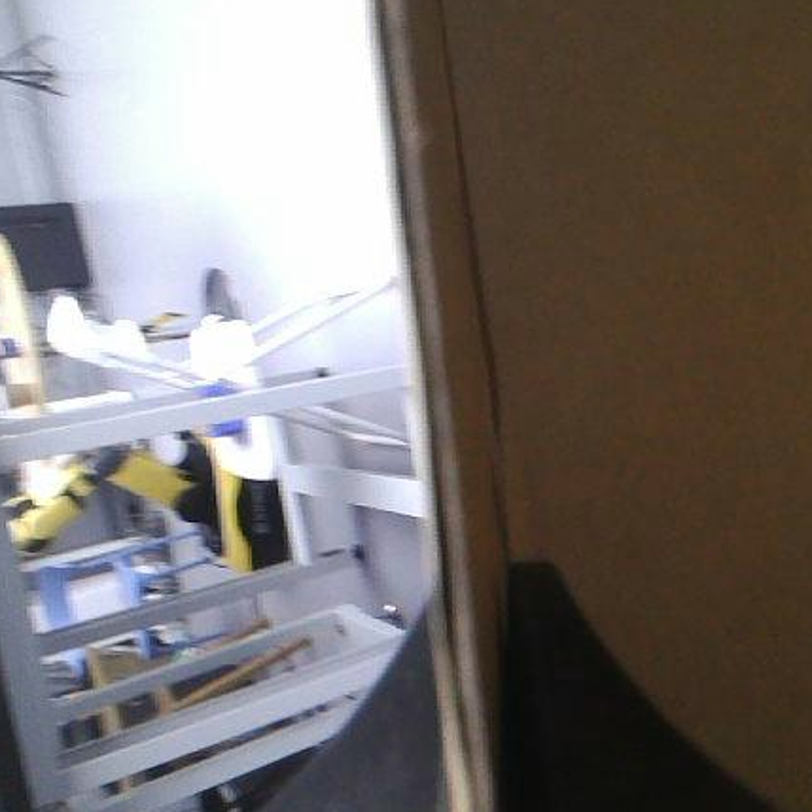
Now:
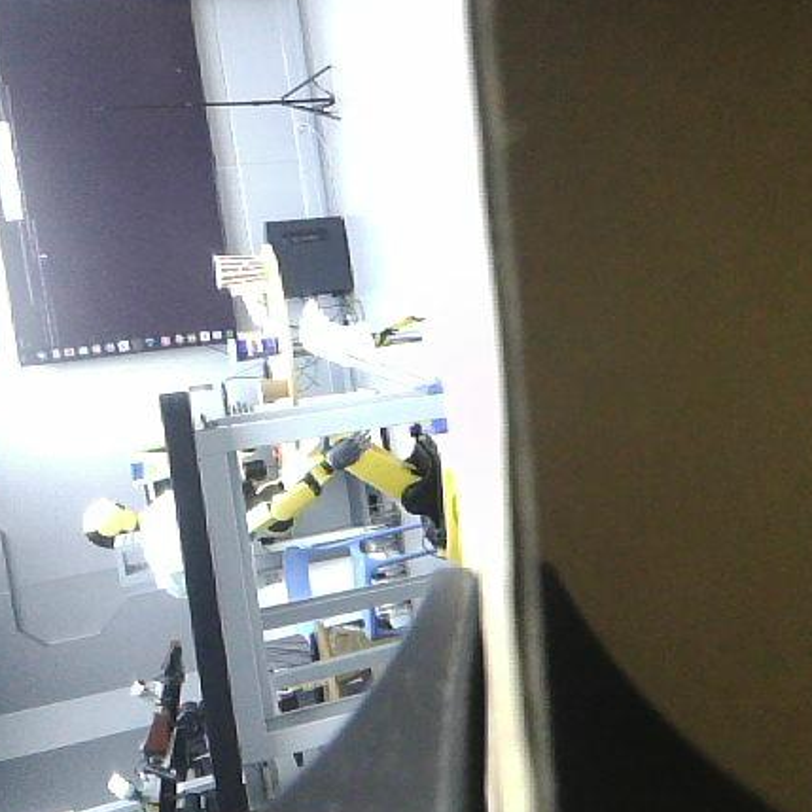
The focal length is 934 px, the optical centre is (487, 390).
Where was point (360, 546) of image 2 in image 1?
[125, 560]
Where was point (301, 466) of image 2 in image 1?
[57, 479]
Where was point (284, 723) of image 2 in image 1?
[77, 759]
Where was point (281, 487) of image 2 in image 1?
[31, 503]
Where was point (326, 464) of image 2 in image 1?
[89, 475]
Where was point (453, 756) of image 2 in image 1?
on the gripper
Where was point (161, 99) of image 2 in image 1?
out of view
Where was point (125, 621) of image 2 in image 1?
out of view
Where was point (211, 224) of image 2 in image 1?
out of view
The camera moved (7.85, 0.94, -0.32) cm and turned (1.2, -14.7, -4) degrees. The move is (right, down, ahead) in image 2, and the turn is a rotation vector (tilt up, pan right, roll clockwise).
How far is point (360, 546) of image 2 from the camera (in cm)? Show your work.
Match in image 1: (125, 560)
Lens distortion: small
Corrected for the turn = (125, 560) rotated by (-1.2, 14.7, 4) degrees = (369, 553)
Shift in x = 369 - 360 = 9 px, too small to triangulate
Depth by eye ≈ 629.5 cm
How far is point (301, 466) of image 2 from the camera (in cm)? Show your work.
Match in image 1: (57, 479)
Lens distortion: small
Corrected for the turn = (57, 479) rotated by (-1.2, 14.7, 4) degrees = (316, 471)
Shift in x = 316 - 301 = 15 px
Pixels from centre = 316 - 487 = -171 px
Depth = (focal length * move right - pixels from centre * move ahead) / shift = (934 * 7.85 - (-171) * (-0.32)) / 15 = (7331.9 - 54.72) / 15 = 7277.18 / 15 = 485.1 cm
